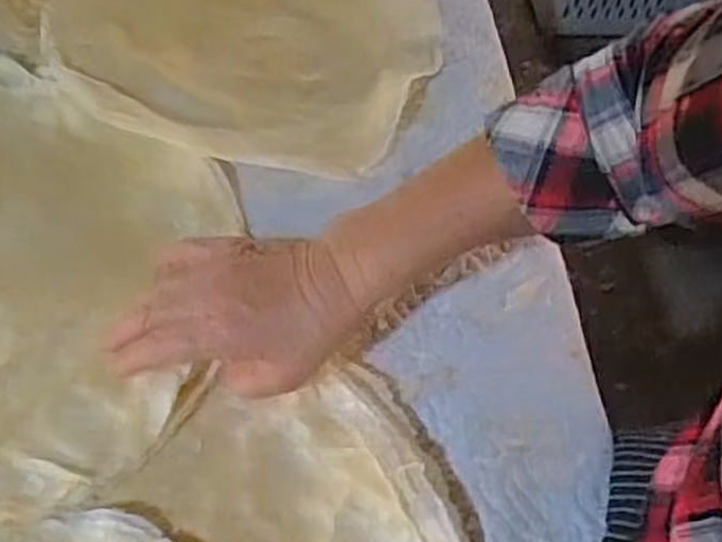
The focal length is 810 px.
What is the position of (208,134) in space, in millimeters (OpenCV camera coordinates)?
(-119, -105, 611)

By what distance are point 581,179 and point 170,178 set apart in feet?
0.969

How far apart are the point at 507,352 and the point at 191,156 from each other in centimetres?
25.6

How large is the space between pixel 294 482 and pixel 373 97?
33.5 centimetres

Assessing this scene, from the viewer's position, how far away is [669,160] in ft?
1.081

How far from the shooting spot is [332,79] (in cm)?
66.8

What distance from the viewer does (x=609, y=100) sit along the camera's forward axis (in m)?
0.391

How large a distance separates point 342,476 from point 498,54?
434 millimetres

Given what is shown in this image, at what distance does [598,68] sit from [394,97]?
26.8 cm

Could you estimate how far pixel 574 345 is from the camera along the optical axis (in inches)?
21.69

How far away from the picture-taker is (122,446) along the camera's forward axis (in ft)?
1.463

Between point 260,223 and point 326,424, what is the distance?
0.187 metres

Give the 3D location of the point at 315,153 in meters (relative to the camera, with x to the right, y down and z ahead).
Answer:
(-0.036, -0.090, 0.612)

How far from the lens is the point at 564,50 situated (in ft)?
6.287

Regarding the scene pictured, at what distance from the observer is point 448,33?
28.48 inches

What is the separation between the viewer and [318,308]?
0.432 metres

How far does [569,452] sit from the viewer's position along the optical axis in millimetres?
505

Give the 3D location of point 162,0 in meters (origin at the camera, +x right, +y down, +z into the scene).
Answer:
(-0.177, -0.240, 0.696)
